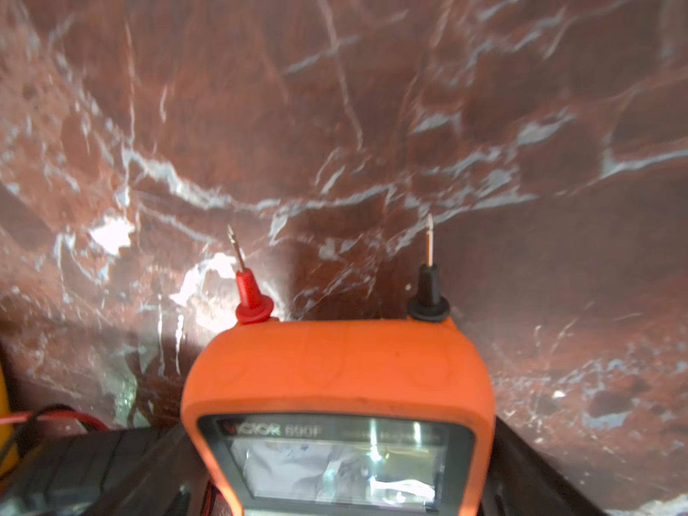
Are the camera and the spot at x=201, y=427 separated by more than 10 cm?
No
